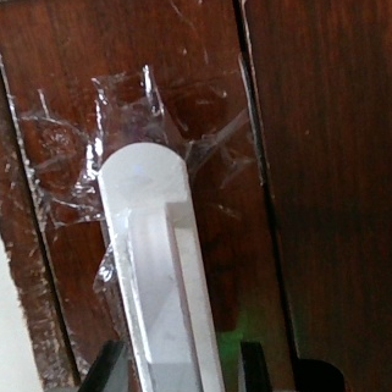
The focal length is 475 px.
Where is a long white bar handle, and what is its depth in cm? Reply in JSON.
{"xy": [161, 305], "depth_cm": 14.1}
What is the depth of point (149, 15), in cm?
15.6
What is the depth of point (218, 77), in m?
0.16
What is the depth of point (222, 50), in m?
0.16
